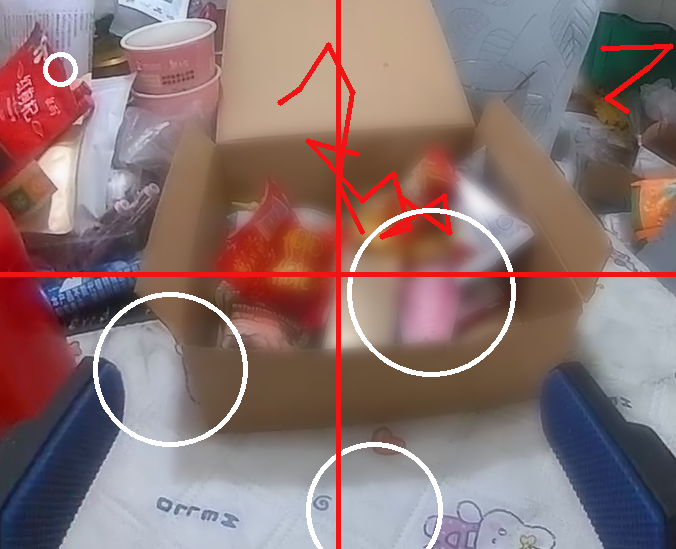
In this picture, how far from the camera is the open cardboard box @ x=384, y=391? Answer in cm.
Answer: 32.2 centimeters
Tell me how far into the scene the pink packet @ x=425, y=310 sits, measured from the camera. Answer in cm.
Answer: 39.4 centimeters
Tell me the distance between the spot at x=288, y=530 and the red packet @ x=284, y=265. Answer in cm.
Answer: 18.3 centimeters
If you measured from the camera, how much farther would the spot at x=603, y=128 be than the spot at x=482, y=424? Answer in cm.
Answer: 155.5 centimeters
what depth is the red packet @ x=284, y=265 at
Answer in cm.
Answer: 39.3 centimeters
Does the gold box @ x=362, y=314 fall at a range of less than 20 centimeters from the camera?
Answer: no
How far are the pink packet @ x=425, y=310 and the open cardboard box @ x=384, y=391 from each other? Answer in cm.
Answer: 9.1 centimeters
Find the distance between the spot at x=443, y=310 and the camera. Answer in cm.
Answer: 39.2 centimeters
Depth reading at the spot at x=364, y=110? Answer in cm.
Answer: 47.8 centimeters
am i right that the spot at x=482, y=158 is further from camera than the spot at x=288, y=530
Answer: yes
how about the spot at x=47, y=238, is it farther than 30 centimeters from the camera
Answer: yes
